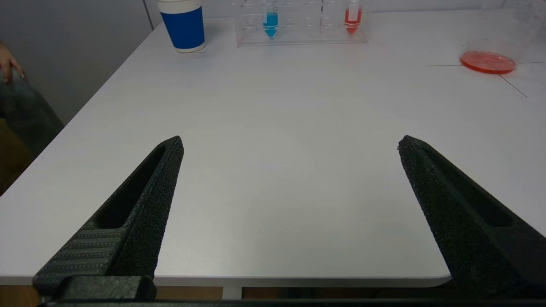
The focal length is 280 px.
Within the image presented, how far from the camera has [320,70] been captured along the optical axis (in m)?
0.429

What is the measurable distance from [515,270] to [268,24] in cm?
50.6

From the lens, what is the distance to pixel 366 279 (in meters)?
0.199

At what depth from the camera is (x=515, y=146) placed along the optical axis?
29.1cm

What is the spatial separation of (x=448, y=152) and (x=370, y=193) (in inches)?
4.34

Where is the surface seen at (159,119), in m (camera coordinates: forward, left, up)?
(0.352, 0.142, 0.041)

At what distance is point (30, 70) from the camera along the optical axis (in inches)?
30.91

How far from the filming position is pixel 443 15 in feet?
1.947

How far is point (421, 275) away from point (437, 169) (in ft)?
0.453

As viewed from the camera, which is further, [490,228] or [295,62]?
[295,62]

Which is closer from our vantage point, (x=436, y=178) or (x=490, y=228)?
(x=490, y=228)

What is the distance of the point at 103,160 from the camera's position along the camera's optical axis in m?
0.301

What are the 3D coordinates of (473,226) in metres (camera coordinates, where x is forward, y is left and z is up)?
(0.076, -0.057, -0.021)

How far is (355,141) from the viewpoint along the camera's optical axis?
30.5 centimetres

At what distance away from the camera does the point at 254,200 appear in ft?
0.827

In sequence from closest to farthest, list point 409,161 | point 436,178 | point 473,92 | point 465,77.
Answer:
point 436,178
point 409,161
point 473,92
point 465,77

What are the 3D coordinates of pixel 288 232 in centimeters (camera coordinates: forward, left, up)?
(22.7, -1.6, -6.7)

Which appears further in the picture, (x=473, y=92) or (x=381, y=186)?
(x=473, y=92)

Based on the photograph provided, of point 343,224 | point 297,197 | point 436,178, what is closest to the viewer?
point 436,178

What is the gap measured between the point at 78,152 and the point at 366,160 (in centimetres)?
32.0

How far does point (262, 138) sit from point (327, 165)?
8.0 centimetres

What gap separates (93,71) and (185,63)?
19.08 inches

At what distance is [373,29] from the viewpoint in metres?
0.548
